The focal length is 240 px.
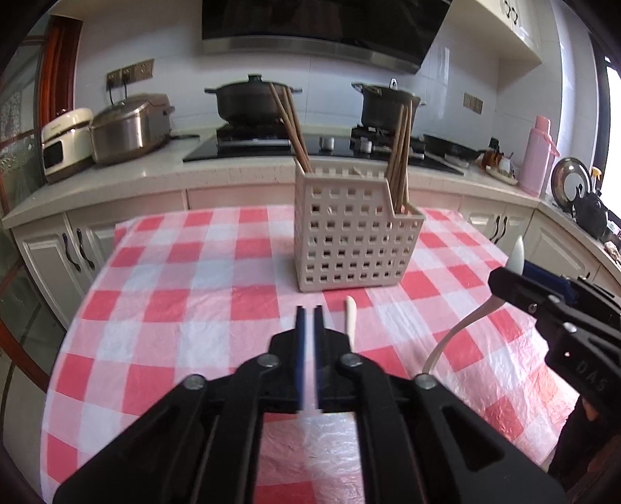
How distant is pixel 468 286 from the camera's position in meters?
0.32

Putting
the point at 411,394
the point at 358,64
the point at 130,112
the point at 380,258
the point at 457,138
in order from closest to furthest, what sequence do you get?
the point at 411,394 < the point at 380,258 < the point at 130,112 < the point at 358,64 < the point at 457,138

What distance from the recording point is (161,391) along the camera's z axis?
0.540 ft

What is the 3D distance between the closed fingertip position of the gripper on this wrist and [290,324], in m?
0.13

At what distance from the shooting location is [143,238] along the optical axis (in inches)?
14.50

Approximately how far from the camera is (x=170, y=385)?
0.17 m

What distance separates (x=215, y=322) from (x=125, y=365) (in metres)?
0.12

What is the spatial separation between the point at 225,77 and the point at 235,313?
0.96 metres

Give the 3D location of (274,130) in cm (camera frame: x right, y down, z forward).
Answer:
(-9.8, -35.5, 61.0)

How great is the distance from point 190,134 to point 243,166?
23.88 inches

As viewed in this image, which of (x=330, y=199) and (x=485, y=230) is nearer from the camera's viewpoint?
(x=330, y=199)

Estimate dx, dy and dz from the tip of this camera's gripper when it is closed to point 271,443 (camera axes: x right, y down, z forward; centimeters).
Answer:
(-3.0, 11.4, 1.5)

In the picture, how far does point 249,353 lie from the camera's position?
0.22 metres

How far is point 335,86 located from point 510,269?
1.04 metres

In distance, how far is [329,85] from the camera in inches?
33.04

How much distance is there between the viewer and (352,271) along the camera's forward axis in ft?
0.93

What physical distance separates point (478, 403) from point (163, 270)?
17.03 inches

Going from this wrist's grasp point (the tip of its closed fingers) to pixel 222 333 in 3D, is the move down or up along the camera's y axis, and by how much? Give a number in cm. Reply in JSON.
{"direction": "down", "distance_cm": 4.8}

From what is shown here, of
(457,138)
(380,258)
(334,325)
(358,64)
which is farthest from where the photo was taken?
(457,138)

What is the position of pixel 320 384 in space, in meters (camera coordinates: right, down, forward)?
(0.003, 0.043, 0.072)

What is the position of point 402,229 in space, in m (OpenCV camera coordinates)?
(0.106, -0.029, 0.257)

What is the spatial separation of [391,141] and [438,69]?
738mm

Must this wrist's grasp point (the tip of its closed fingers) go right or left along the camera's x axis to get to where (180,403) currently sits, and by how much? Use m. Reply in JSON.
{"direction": "left", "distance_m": 0.039}

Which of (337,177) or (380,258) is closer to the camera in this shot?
(337,177)

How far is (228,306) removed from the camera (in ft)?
0.87

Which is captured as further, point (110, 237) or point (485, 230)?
point (485, 230)

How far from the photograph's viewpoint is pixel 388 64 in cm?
74.0
